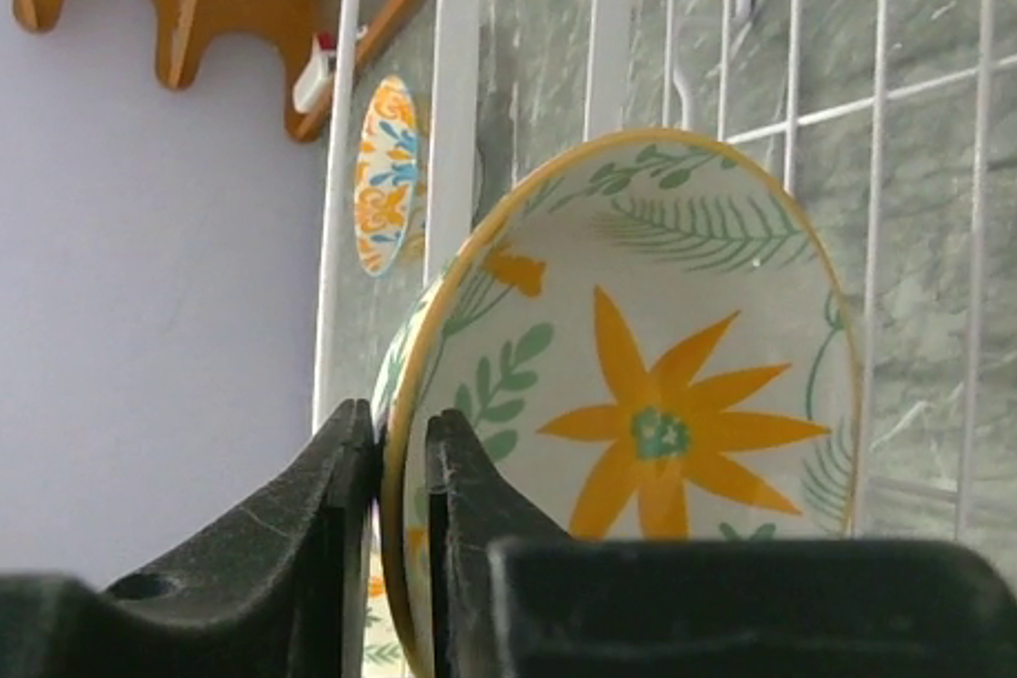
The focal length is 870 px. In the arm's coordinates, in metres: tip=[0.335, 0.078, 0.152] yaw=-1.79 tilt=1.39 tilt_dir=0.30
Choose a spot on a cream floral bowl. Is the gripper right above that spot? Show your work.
Cream floral bowl: at (634, 331)
Going straight down, the gripper lands at: (868, 416)
Error right in the picture ≈ -0.013 m
Error up in the picture ≈ 0.018 m
Picture right, in the arm's axes = (cos(yaw), sin(yaw)) = (cos(-1.79), sin(-1.79)) = (-0.217, -0.976)
Picture up, in the arm's axes = (-sin(yaw), cos(yaw)) = (0.976, -0.217)
Move = error right * picture right + error up * picture up = -0.013 * (-0.217, -0.976) + 0.018 * (0.976, -0.217) = (0.020, 0.009) m
New position = tip + move = (0.335, 0.078) + (0.020, 0.009) = (0.355, 0.087) m
Length of the move = sqrt(0.020^2 + 0.009^2) = 0.022 m
Lined up (within 0.02 m)? 0.022 >= 0.02, so no
